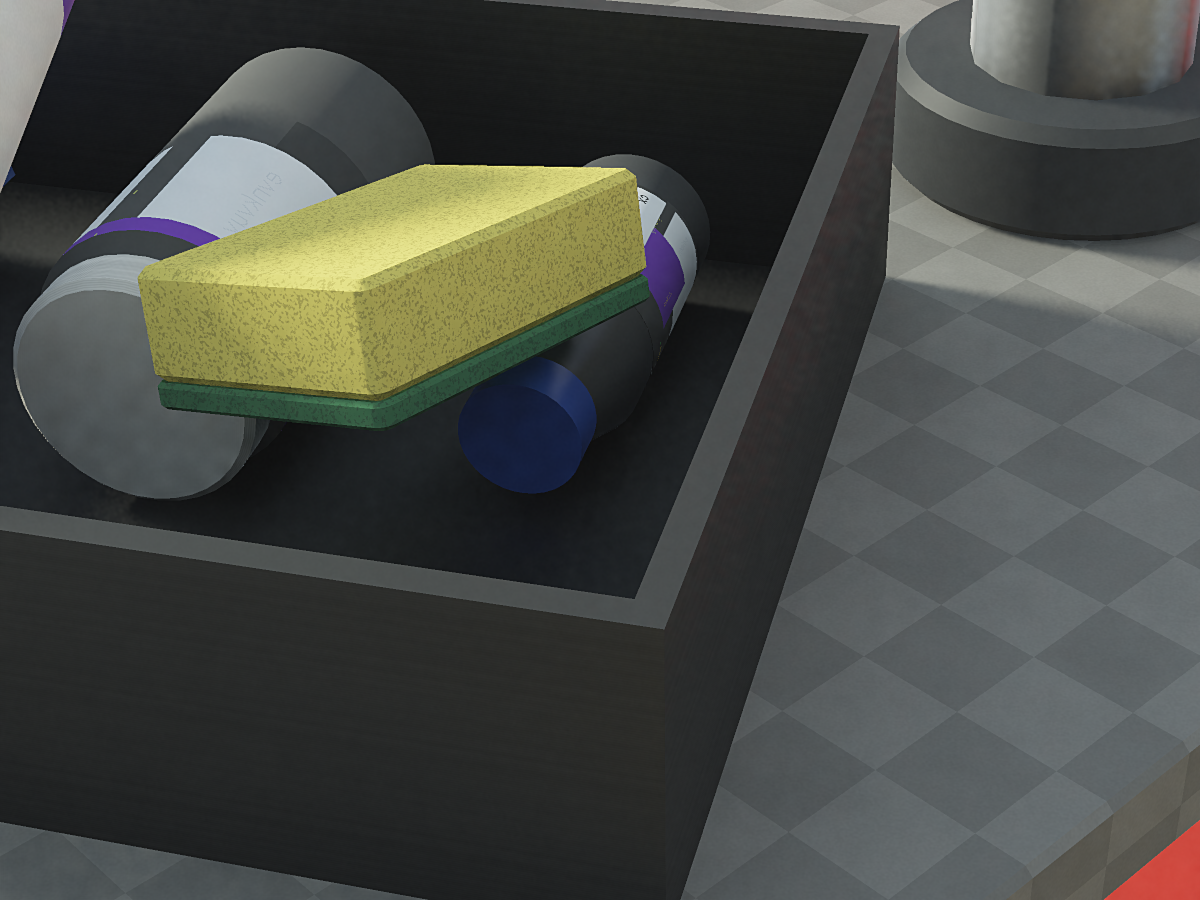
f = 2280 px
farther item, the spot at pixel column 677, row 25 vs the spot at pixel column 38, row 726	The spot at pixel column 677, row 25
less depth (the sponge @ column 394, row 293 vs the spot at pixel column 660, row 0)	The sponge @ column 394, row 293
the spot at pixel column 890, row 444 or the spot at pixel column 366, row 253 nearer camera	The spot at pixel column 366, row 253
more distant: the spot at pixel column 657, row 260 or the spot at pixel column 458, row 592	The spot at pixel column 657, row 260
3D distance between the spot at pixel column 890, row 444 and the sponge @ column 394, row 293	17 cm
